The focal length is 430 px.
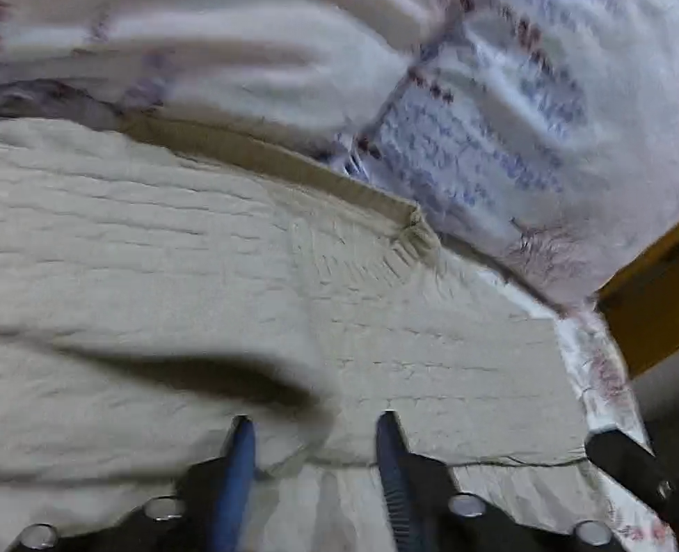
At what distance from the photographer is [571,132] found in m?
0.303

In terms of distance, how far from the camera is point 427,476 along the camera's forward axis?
8.9cm

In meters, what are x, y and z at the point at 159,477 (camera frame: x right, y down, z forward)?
(-0.057, 0.063, 0.116)

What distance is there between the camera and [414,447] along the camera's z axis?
0.636 feet

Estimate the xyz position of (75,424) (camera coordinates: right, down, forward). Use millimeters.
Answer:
(-81, 44, 108)

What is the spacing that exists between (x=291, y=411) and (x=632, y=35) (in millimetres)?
382

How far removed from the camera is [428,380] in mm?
232

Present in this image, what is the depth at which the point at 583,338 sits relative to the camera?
50.6 cm

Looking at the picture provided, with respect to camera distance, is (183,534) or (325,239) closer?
(183,534)

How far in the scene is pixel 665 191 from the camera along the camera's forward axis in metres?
0.367

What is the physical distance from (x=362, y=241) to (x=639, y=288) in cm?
169.9

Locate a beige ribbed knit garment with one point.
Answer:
(98,298)

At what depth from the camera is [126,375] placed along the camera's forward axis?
0.124 metres

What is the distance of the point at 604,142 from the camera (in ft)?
1.021

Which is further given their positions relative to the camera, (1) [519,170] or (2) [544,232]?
(2) [544,232]

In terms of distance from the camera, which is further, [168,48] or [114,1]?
[168,48]

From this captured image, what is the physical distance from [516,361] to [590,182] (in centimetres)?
17.9

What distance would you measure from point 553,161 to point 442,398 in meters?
0.223
